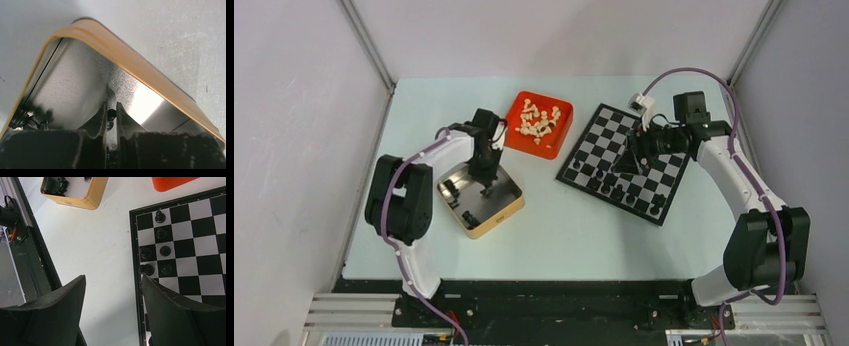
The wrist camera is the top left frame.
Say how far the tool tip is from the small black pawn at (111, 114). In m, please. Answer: ~0.015 meters
